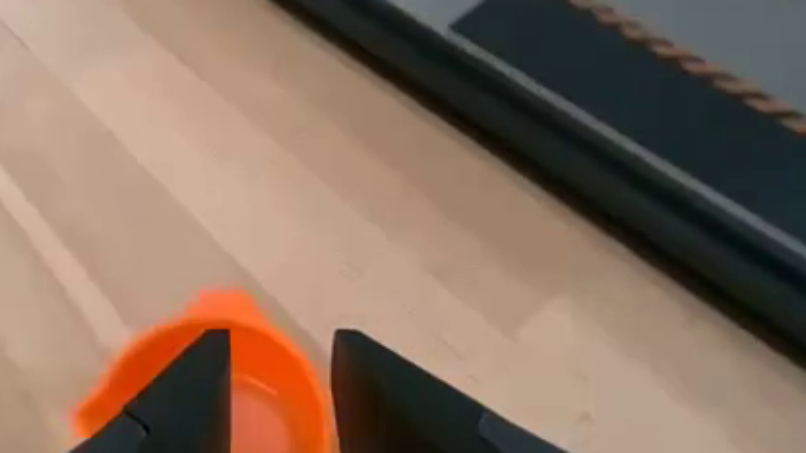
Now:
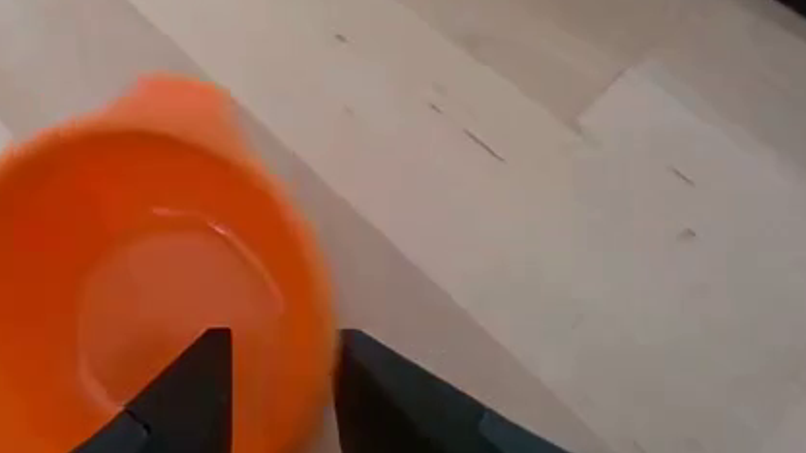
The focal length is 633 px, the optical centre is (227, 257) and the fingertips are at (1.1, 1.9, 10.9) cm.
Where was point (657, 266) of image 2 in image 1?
[566, 438]
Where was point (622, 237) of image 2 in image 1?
[543, 417]
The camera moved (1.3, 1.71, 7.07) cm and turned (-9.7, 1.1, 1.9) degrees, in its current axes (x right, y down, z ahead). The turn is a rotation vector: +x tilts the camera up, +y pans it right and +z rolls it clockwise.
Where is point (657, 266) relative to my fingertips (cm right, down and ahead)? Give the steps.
Match in image 1: (566, 438)
Lens distortion: small
Without the rotation = (566, 438) rotated by (9.7, -1.1, -1.9) degrees = (544, 315)
Shift in x = 544 - 657 = -113 px
Pixels from centre = 544 - 227 = 317 px
Depth = (focal length * move right - pixels from centre * move ahead) / shift = (633 * 1.3 - 317 * 7.07) / (-113) = (822.9 - 2241.19) / (-113) = -1418.29 / (-113) = 12.6 cm
Right of the camera = (x - centre x) * depth / focal length = (657 - 227) * 12.6 / 633 = 8.6 cm
Down from the camera = (y - centre y) * depth / focal length = (266 - 257) * 12.6 / 633 = 0.2 cm
Offset = (right, down, depth) - fingertips = (8.6, 0.2, 12.6) - (1.1, 1.9, 10.9) = (7.5, -1.7, 1.7) cm
If I closed now, would that point be between the fingertips? no
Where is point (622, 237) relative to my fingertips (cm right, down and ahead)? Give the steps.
Match in image 1: (543, 417)
Lens distortion: small
Without the rotation = (543, 417) rotated by (9.7, -1.1, -1.9) degrees = (523, 296)
Shift in x = 523 - 622 = -99 px
Pixels from centre = 523 - 227 = 296 px
Depth = (focal length * move right - pixels from centre * move ahead) / shift = (633 * 1.3 - 296 * 7.07) / (-99) = (822.9 - 2092.72) / (-99) = -1269.82 / (-99) = 12.8 cm
Right of the camera = (x - centre x) * depth / focal length = (622 - 227) * 12.8 / 633 = 8.0 cm
Down from the camera = (y - centre y) * depth / focal length = (237 - 257) * 12.8 / 633 = -0.4 cm
Offset = (right, down, depth) - fingertips = (8.0, -0.4, 12.8) - (1.1, 1.9, 10.9) = (6.9, -2.3, 1.9) cm
If I closed now, would that point be between the fingertips? no
